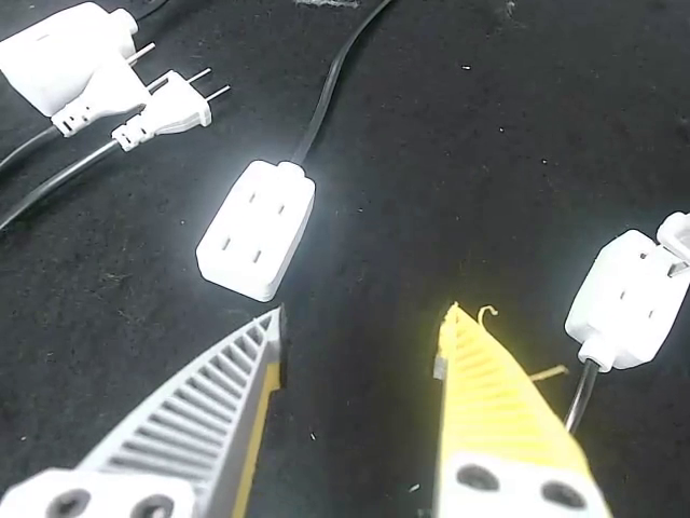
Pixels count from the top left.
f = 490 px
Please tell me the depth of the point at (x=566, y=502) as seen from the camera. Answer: ~73 mm
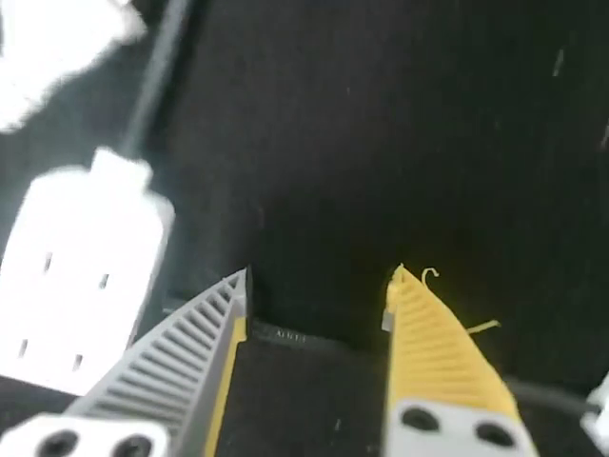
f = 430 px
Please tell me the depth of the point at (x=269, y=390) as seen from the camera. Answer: ~143 mm
